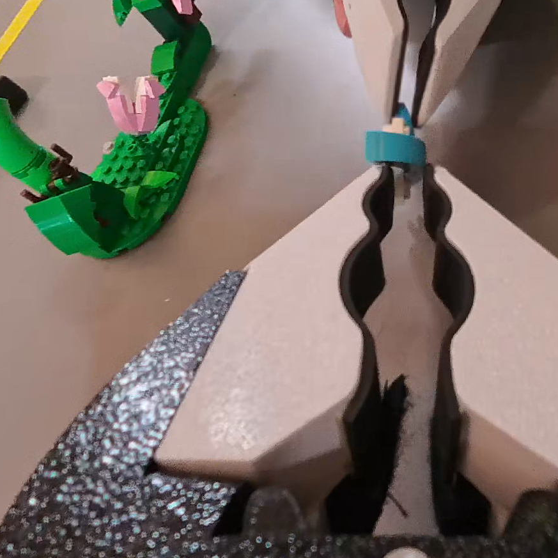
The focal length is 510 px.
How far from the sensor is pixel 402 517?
0.468ft

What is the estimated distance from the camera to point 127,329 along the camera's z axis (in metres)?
0.236

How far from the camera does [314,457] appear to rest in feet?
0.236

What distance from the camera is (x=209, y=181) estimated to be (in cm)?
25.0

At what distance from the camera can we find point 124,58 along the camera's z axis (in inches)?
13.83

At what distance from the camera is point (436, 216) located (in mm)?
114

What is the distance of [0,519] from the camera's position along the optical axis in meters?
0.226
